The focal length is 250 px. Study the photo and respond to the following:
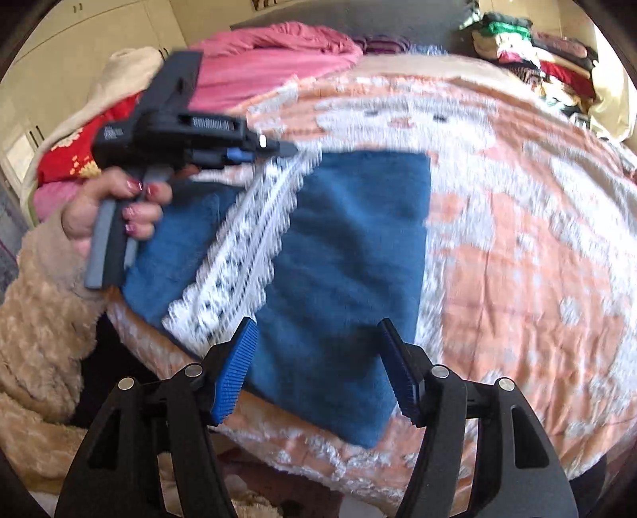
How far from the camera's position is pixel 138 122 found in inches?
4.46

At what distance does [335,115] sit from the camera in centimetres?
36.5

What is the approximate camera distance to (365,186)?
18.9cm

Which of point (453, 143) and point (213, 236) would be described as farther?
point (453, 143)

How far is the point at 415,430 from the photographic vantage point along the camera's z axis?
110 mm

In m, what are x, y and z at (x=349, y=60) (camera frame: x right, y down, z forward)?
(0.150, -0.910, 0.820)

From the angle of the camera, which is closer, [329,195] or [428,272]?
[428,272]

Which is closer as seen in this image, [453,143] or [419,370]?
[419,370]

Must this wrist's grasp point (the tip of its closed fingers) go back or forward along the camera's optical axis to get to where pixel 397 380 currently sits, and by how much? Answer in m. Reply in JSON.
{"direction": "back", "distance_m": 0.045}

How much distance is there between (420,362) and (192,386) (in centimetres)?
8.2

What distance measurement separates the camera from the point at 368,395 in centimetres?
11.3

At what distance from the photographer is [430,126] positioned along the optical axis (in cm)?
28.5

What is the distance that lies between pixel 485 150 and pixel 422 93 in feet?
0.892

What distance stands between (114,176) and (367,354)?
0.212 m

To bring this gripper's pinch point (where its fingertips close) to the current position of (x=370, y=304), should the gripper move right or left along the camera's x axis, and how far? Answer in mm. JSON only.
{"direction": "right", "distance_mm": 31}

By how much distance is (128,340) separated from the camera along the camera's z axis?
22.2 cm

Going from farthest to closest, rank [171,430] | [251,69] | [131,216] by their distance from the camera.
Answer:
[251,69] → [131,216] → [171,430]

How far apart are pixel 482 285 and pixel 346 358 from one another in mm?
104

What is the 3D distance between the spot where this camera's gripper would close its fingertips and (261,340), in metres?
0.043

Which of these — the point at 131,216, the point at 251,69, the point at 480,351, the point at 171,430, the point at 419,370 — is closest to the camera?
the point at 171,430

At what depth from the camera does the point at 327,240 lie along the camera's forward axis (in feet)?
0.553

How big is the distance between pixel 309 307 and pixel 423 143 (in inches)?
9.87

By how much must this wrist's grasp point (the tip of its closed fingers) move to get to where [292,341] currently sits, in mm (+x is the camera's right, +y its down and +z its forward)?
(-15, 11, 13)

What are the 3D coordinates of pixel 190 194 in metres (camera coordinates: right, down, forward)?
(-0.145, -0.078, 0.248)

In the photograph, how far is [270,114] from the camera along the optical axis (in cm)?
49.2

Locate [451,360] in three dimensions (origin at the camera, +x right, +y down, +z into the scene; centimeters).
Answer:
(8.0, 5.8, 12.0)

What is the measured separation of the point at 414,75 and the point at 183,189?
708mm
